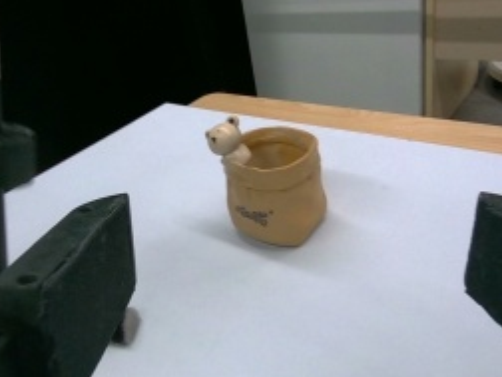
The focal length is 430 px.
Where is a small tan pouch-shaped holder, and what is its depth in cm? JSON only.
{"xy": [275, 192], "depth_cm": 32.6}
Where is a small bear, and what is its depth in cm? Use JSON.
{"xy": [226, 144], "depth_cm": 33.0}
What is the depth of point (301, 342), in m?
0.28
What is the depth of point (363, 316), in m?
0.29
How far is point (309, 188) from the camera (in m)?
0.34
